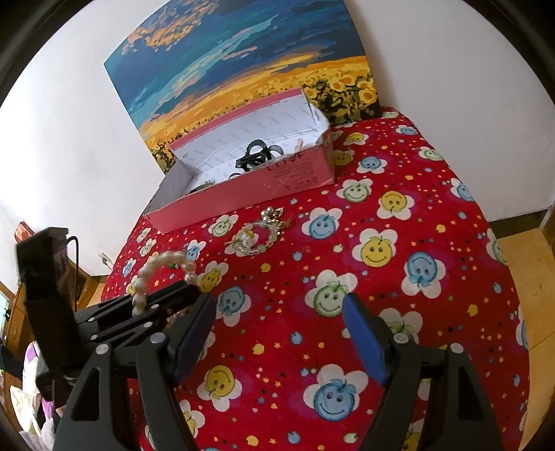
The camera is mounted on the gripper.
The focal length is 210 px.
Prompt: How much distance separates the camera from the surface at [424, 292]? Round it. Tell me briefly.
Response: Close to 5 in.

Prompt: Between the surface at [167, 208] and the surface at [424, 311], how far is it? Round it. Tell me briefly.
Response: Around 12 in.

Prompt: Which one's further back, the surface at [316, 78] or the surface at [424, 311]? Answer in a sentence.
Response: That would be the surface at [316, 78].

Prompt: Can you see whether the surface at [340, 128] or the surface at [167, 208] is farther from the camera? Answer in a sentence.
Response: That would be the surface at [340, 128].

